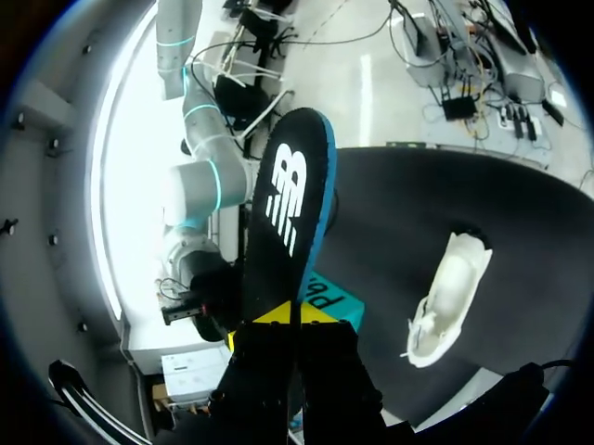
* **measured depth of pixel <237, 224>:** 320 cm
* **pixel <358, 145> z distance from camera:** 132 cm
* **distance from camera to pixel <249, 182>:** 35 cm
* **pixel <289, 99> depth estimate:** 202 cm
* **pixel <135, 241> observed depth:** 223 cm
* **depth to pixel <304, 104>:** 179 cm
